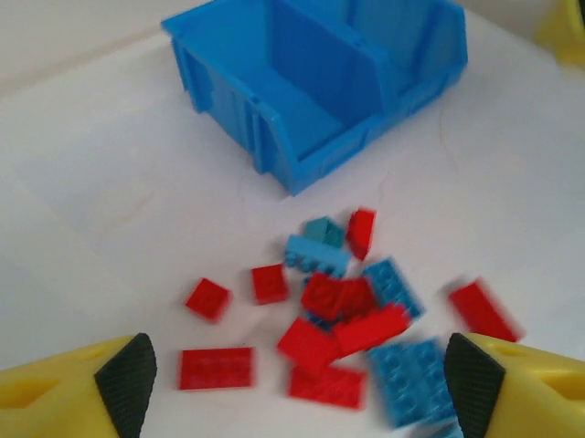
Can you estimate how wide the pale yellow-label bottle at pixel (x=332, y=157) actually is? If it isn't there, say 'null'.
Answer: null
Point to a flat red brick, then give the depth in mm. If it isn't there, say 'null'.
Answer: (x=216, y=368), 300 mm
